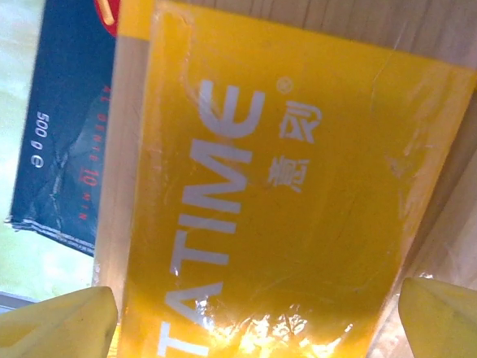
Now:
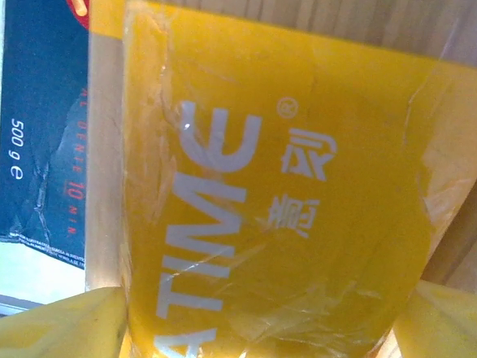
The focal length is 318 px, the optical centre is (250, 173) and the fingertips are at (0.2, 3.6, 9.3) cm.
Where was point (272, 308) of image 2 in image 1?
[271, 260]
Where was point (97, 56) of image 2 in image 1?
[123, 55]
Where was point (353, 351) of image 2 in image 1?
[339, 298]
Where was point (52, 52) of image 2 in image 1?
[80, 55]
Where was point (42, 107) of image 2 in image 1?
[67, 102]
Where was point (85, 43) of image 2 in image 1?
[112, 46]
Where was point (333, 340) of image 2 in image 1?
[322, 289]
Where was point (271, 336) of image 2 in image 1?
[270, 287]
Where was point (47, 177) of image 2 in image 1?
[65, 165]
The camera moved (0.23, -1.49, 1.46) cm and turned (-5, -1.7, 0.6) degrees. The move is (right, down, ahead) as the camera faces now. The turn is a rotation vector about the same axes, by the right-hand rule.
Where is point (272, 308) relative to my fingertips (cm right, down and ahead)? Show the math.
Same point in image 1: (271, 260)
Lens distortion: small
Corrected for the turn = (271, 260) rotated by (5, 1.7, -0.6) degrees = (281, 231)
Disparity in y = 231 − 308 = -77 px
Pixels from centre = 231 − 173 = 58 px
Depth = (focal length × move down − pixels from centre × move ahead) / disparity = (318 × (-1.49) − 58 × 1.46) / (-77) = (-473.82 − 84.68) / (-77) = -558.5 / (-77) = 7.3 cm
Right of the camera = (x − centre x) × depth / focal length = (272 − 250) × 7.3 / 318 = 0.5 cm
Down from the camera = (y − centre y) × depth / focal length = (308 − 173) × 7.3 / 318 = 3.1 cm
From the fingertips = (right, down, depth) − fingertips = (0.5, 3.1, 7.3) − (0.2, 3.6, 9.3) = (0.3, -0.5, -2.0) cm
Would closing now pinch that exact spot? maybe
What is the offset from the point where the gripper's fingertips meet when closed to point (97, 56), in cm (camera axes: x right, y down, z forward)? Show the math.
Same point in image 1: (123, 55)
Lens distortion: small
Corrected for the turn = (123, 55) rotated by (5, 1.7, -0.6) degrees = (128, 25)
Disparity in x = 128 − 97 = 31 px
Pixels from centre = 128 − 250 = -122 px
Depth = (focal length × move right − pixels from centre × move ahead) / disparity = (318 × 0.23 − (-122) × 1.46) / 31 = (73.14 − (-178.12)) / 31 = 251.26 / 31 = 8.1 cm
Right of the camera = (x − centre x) × depth / focal length = (97 − 250) × 8.1 / 318 = -3.9 cm
Down from the camera = (y − centre y) × depth / focal length = (56 − 173) × 8.1 / 318 = -3.0 cm
From the fingertips = (right, down, depth) − fingertips = (-3.9, -3.0, 8.1) − (0.2, 3.6, 9.3) = (-4.1, -6.6, -1.2) cm
Would closing now pinch that exact spot? no
